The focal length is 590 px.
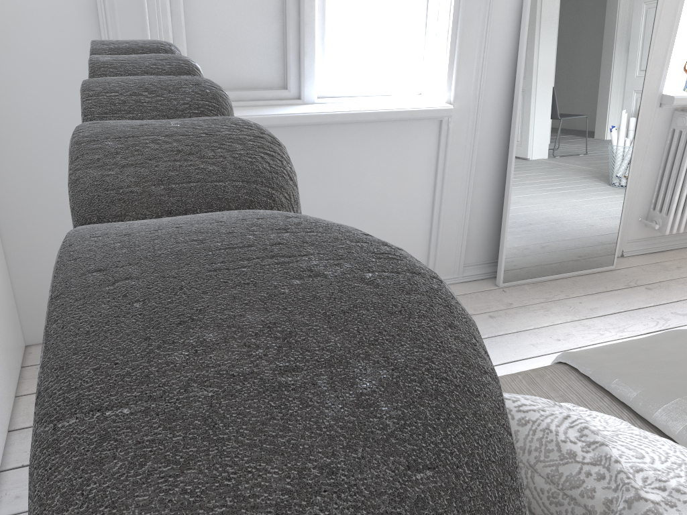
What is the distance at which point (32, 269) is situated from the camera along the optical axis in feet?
6.87

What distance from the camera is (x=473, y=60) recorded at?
2350 mm

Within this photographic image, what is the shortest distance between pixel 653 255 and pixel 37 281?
288cm

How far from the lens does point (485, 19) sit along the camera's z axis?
90.4 inches

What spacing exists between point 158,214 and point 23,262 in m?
2.12

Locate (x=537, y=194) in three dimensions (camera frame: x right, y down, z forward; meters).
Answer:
(0.86, -0.27, 2.62)

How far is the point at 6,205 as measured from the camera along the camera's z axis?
1984mm

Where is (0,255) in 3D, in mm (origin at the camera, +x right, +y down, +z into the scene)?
(-1143, -1, 1981)

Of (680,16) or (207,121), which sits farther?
(680,16)

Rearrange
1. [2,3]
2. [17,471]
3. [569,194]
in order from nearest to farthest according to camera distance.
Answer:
[17,471], [2,3], [569,194]

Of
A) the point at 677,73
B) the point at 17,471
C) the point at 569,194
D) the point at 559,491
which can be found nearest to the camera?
the point at 559,491

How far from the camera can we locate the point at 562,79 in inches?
97.4

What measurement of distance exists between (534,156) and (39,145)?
191 cm

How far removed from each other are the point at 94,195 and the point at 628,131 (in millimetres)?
2868

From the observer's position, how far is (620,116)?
8.67ft

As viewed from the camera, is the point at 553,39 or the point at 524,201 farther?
the point at 524,201

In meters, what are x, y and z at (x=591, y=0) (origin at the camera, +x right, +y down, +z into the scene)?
(1.00, -1.03, 2.40)

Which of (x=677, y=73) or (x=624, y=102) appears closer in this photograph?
(x=624, y=102)

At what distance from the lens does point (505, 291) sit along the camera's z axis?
268 centimetres

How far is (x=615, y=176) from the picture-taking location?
275cm

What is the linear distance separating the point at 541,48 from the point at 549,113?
27 cm

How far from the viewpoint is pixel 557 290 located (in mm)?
2703

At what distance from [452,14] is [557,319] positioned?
4.22 feet
